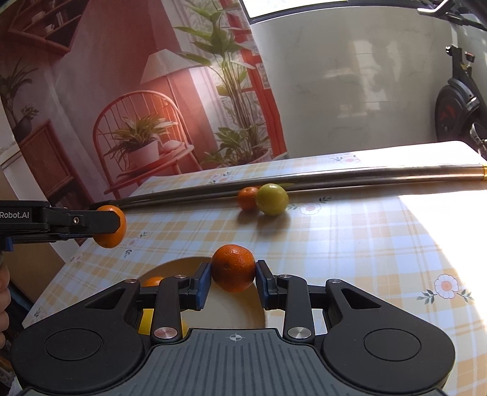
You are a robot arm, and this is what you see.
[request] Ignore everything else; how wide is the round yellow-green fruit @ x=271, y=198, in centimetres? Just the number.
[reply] 4.7
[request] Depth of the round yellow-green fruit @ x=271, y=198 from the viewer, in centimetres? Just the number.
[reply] 31.5
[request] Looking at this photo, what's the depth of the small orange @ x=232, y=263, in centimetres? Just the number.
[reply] 13.4
